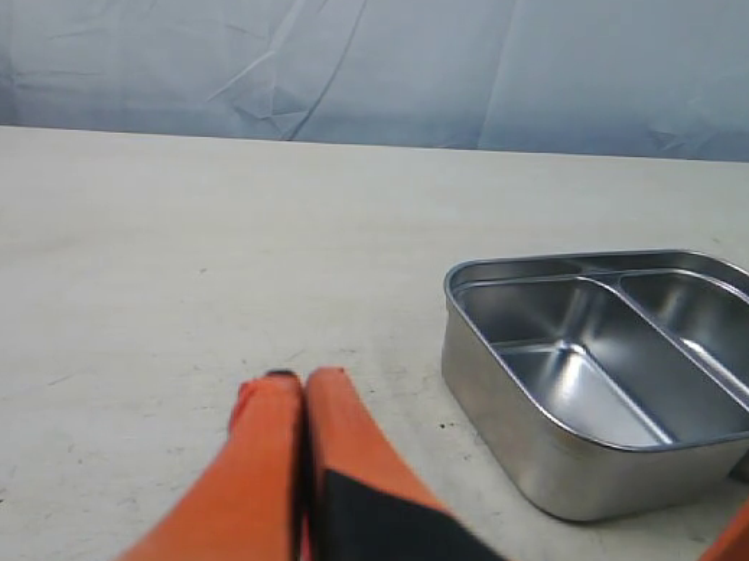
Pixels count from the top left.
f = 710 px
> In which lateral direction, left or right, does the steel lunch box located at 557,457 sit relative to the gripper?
right
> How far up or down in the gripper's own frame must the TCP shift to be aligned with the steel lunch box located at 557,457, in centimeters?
down 13 centimeters
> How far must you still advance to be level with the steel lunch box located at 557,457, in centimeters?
~16 centimeters
